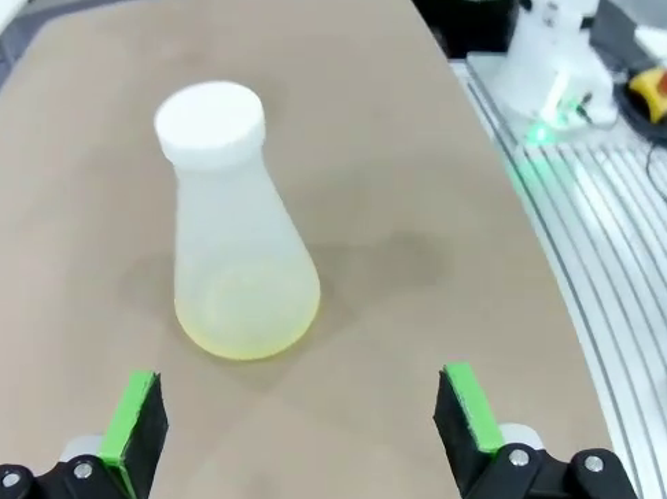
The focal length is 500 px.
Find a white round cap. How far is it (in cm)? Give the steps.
Position in the image: (209, 121)
Endpoints: (159, 139), (264, 113)
Apparent size = sqrt((264 - 159)^2 + (139 - 113)^2) = 108 px
True size ≈ 5.0 cm
Distance = focal length * true size / apparent size = 500 * 5.0 / 108 = 23.1 cm
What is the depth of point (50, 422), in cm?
29.9
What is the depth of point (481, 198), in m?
0.419
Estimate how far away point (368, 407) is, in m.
0.308
